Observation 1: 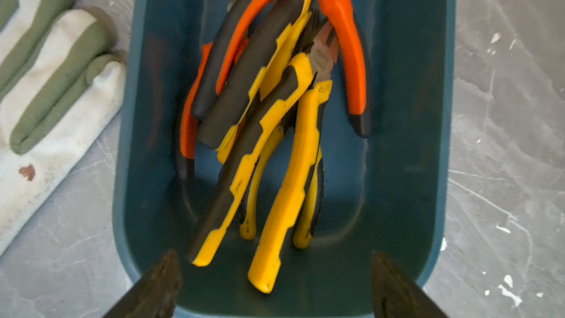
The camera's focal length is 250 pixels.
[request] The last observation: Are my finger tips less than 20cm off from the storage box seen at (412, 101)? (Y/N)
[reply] Y
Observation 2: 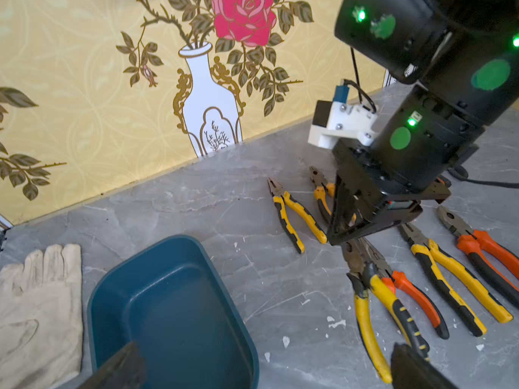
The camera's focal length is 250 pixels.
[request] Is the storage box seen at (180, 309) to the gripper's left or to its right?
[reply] Left for the storage box seen at (180, 309).
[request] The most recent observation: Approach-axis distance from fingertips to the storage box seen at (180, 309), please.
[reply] Roughly 21.4cm ahead of the tips.
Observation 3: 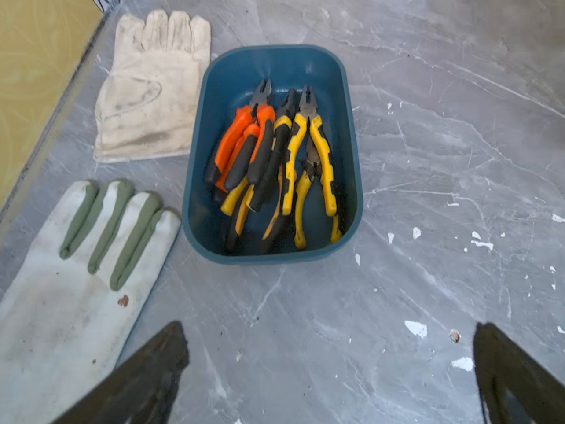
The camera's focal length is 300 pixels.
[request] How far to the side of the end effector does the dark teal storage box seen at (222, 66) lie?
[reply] Maybe 12.5cm to the left.
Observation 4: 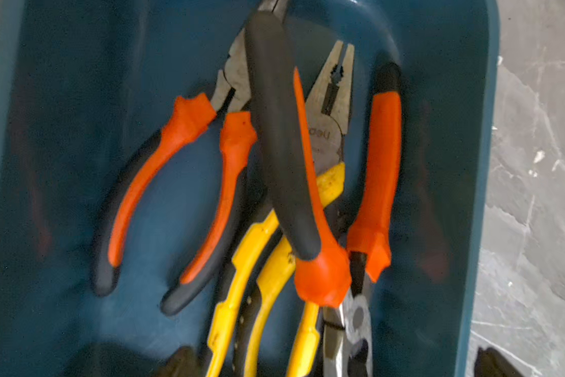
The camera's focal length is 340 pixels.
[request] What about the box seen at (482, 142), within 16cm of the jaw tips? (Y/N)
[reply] Y
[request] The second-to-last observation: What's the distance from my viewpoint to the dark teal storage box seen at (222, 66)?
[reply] Maybe 35.6cm.
